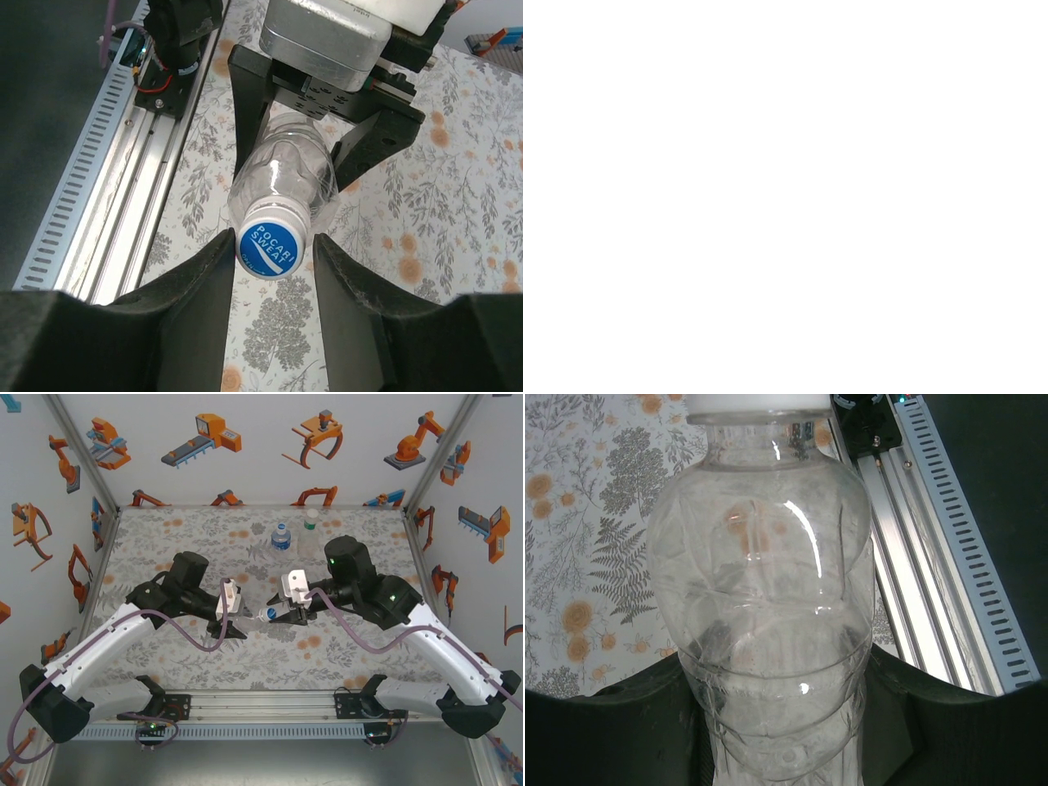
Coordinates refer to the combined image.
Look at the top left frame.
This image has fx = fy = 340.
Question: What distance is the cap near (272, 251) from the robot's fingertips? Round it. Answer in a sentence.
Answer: The fingertips are 1 cm from the cap near (272, 251).

